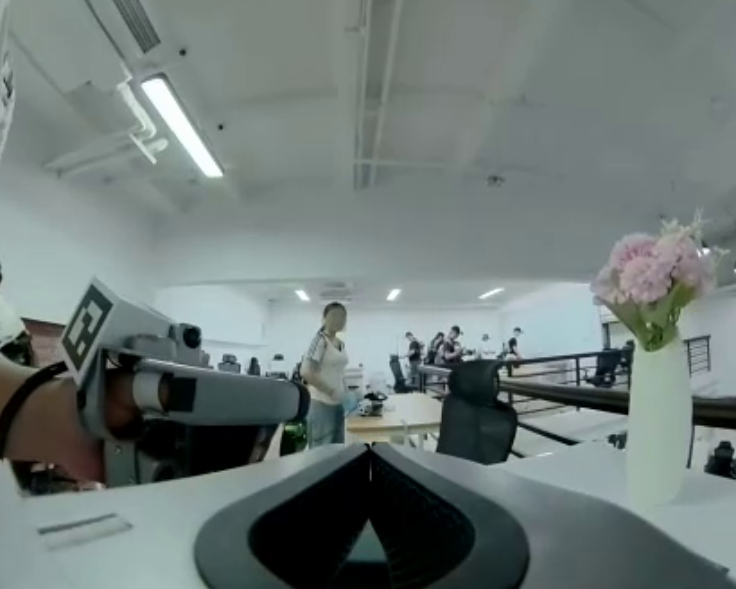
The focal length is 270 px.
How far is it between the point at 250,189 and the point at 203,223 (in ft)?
2.61

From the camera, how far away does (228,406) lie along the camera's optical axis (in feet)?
0.46

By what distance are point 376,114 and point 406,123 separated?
0.38 m

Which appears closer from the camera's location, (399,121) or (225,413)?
(225,413)

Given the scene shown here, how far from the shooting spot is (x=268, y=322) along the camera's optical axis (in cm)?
549.4

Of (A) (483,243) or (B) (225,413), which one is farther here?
(A) (483,243)

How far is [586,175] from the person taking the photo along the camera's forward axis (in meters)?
3.18

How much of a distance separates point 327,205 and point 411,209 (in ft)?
3.65

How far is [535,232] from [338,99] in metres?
3.12

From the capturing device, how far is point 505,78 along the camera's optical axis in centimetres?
197.2

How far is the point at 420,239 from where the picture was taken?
137.48 inches

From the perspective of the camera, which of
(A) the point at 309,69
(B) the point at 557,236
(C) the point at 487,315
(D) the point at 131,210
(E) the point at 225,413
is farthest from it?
(C) the point at 487,315

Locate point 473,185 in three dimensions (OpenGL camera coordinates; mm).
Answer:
(1475, 1558, -3585)

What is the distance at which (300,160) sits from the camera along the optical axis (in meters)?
3.08

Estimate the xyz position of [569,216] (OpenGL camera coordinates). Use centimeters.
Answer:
(310.9, 126.0, -355.5)

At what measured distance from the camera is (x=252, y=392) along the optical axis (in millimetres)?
148

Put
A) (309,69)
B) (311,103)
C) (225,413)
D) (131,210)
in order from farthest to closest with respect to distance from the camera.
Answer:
(131,210)
(311,103)
(309,69)
(225,413)

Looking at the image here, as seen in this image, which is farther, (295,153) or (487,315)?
(487,315)

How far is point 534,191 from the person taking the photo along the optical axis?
11.783 ft

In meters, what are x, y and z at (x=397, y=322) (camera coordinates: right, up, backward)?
(0.599, -0.560, -5.418)

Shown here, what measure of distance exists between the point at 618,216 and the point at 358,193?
440.0cm

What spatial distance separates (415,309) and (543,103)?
405.2 centimetres

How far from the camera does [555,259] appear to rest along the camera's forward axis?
3493 mm
